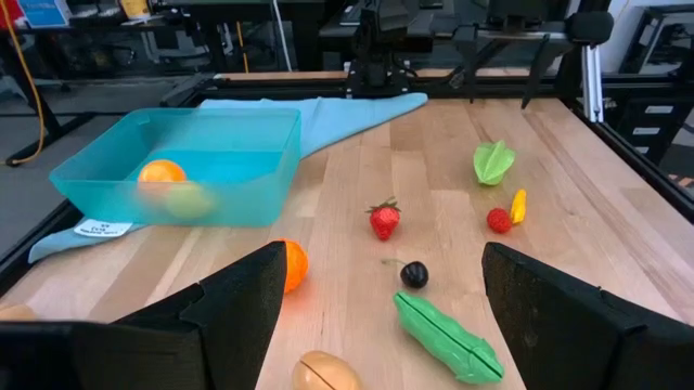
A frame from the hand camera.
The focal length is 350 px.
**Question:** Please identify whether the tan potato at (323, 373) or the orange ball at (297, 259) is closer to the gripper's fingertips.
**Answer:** the tan potato

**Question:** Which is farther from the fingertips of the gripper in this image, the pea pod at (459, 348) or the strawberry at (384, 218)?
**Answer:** the strawberry

